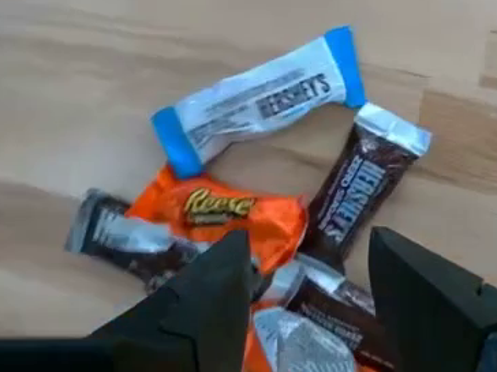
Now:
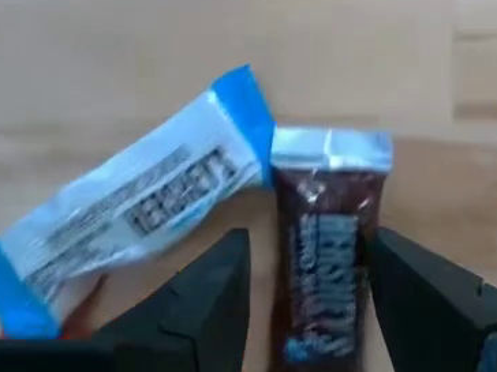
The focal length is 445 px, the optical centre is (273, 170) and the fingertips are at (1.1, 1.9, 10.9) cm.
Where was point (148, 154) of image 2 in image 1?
[277, 69]
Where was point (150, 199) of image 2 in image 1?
[274, 96]
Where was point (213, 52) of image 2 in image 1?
[328, 11]
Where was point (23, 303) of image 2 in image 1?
[183, 147]
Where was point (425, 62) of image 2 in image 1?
[466, 44]
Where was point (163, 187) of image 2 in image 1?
[283, 90]
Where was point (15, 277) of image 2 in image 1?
[181, 130]
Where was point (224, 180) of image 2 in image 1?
[321, 93]
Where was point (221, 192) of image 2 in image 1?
[318, 100]
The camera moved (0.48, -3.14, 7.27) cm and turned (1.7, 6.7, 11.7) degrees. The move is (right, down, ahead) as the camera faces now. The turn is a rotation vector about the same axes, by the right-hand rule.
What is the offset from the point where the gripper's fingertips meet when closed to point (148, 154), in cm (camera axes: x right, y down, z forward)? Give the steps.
Match in image 1: (277, 69)
Lens distortion: small
Corrected for the turn = (277, 69) rotated by (-1.7, -6.7, -11.7) degrees = (206, 89)
Shift in y = 89 - 154 = -65 px
Pixels from centre = 89 - 170 = -81 px
Depth = (focal length * move down - pixels from centre * move ahead) / shift = (445 * (-3.14) - (-81) * 7.27) / (-65) = (-1397.3 - (-588.87)) / (-65) = -808.43 / (-65) = 12.4 cm
Right of the camera = (x - centre x) * depth / focal length = (148 - 273) * 12.4 / 445 = -3.5 cm
Down from the camera = (y - centre y) * depth / focal length = (154 - 170) * 12.4 / 445 = -0.4 cm
From the fingertips = (right, down, depth) - fingertips = (-3.5, -0.4, 12.4) - (1.1, 1.9, 10.9) = (-4.6, -2.3, 1.5) cm
Would the fingertips close on that exact spot? no
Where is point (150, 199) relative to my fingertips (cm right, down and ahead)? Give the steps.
Match in image 1: (274, 96)
Lens distortion: small
Corrected for the turn = (274, 96) rotated by (-1.7, -6.7, -11.7) degrees = (208, 116)
Shift in y = 116 - 199 = -83 px
Pixels from centre = 116 - 170 = -54 px
Depth = (focal length * move down - pixels from centre * move ahead) / shift = (445 * (-3.14) - (-54) * 7.27) / (-83) = (-1397.3 - (-392.58)) / (-83) = -1004.72 / (-83) = 12.1 cm
Right of the camera = (x - centre x) * depth / focal length = (150 - 273) * 12.1 / 445 = -3.3 cm
Down from the camera = (y - centre y) * depth / focal length = (199 - 170) * 12.1 / 445 = 0.8 cm
From the fingertips = (right, down, depth) - fingertips = (-3.3, 0.8, 12.1) - (1.1, 1.9, 10.9) = (-4.4, -1.1, 1.2) cm
Would the fingertips close on that exact spot? no
